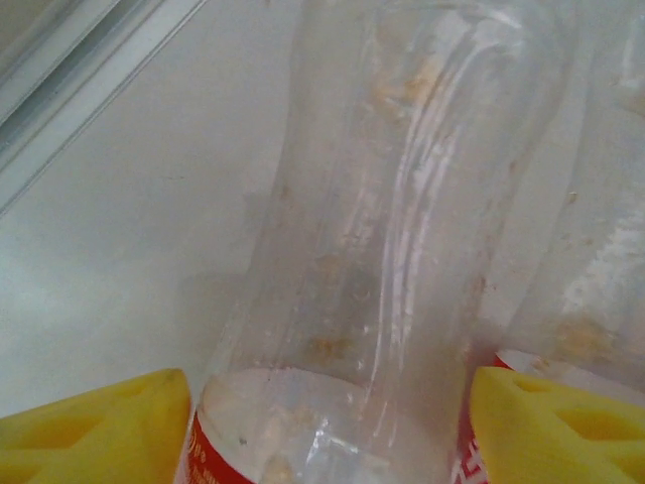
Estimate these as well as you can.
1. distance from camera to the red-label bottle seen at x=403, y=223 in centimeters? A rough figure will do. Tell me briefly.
Approximately 12 cm.
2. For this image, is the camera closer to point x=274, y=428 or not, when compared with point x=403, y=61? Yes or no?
Yes.
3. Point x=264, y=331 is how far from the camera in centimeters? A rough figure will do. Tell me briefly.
12 cm.
